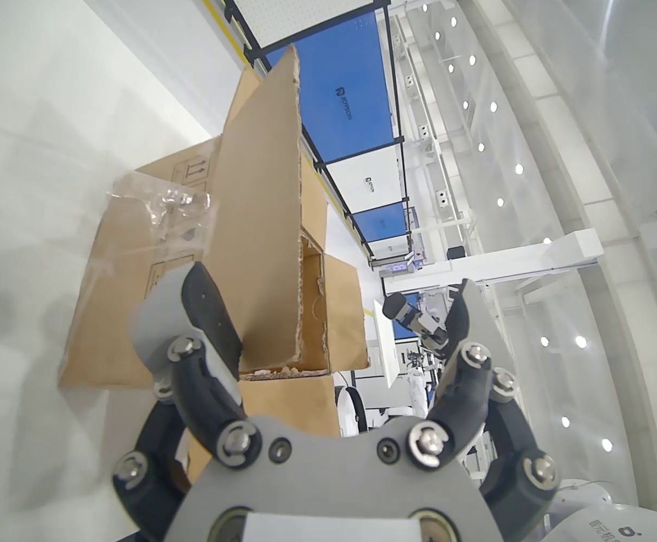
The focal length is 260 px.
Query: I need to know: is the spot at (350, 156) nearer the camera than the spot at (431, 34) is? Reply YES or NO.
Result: YES
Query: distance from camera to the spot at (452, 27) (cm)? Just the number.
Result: 563
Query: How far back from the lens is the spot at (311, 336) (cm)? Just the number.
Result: 49
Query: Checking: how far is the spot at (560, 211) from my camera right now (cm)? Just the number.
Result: 433
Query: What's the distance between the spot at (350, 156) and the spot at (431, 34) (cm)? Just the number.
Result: 573
